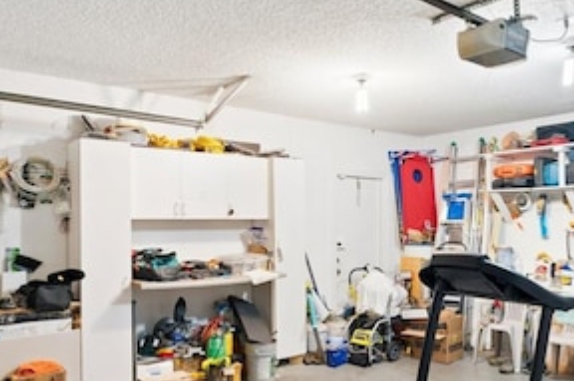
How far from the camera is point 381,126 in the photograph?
6382 mm

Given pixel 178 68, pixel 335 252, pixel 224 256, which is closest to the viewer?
pixel 178 68

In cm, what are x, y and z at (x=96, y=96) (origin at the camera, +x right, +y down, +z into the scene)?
(-165, -80, 460)

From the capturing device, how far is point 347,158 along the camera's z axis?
20.8ft

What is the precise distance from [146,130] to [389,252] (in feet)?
11.7

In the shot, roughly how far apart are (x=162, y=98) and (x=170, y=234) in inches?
51.0

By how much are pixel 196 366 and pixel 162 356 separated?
0.31 meters

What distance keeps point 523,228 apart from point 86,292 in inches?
180

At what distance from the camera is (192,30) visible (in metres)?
3.31

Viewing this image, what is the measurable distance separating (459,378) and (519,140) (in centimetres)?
268

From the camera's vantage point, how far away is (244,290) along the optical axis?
524cm

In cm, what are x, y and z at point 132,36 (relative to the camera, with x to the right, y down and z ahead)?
(-99, -99, 344)

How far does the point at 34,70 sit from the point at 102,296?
6.17 feet

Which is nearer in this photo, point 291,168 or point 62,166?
point 62,166

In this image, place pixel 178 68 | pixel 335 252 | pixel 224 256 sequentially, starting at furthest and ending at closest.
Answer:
1. pixel 335 252
2. pixel 224 256
3. pixel 178 68

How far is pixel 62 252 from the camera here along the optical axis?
435 cm

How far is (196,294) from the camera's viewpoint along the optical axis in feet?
16.2

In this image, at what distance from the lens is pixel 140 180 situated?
14.7ft

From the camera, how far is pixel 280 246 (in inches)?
199

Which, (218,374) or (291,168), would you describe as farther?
(291,168)

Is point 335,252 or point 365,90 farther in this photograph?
point 335,252

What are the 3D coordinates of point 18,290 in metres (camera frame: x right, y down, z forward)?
(-2.00, 0.77, 3.90)

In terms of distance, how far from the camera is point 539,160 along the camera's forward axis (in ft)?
17.3
